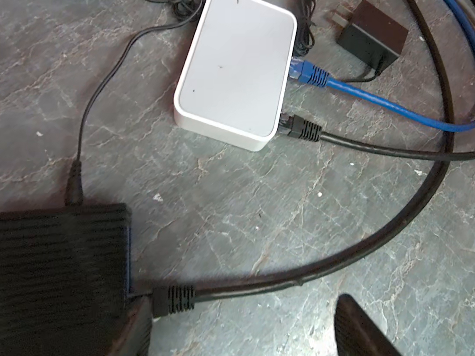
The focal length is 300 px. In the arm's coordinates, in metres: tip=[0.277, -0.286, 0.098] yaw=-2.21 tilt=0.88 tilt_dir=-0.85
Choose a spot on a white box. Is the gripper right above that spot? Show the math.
White box: pixel (232, 82)
Spot straight below the gripper: (203, 297)
Offset right in the picture: about 0.012 m
Offset up in the picture: about 0.122 m
Picture right, in the arm's axes = (cos(yaw), sin(yaw)) = (cos(-2.21), sin(-2.21)) = (-0.597, -0.803)
Picture up, in the arm's axes = (-sin(yaw), cos(yaw)) = (0.803, -0.597)
Move = offset right * picture right + offset up * picture up = 0.012 * (-0.597, -0.803) + 0.122 * (0.803, -0.597) = (0.091, -0.082) m
Goal = tip + move = (0.277, -0.286) + (0.091, -0.082) = (0.368, -0.368) m
Length of the move = sqrt(0.091^2 + (-0.082)^2) = 0.122 m
Lined up (within 0.02 m)? 0.122 >= 0.02, so no
